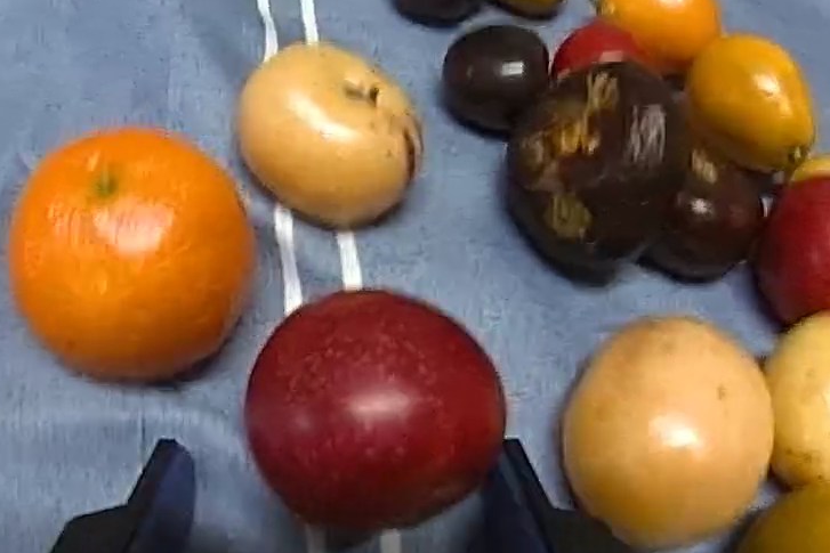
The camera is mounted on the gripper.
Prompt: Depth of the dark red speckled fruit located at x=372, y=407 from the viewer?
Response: The depth is 96 millimeters.

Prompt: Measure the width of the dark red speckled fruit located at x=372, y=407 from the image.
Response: roughly 38 millimeters

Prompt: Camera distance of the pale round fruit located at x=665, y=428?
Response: About 108 millimeters from the camera.

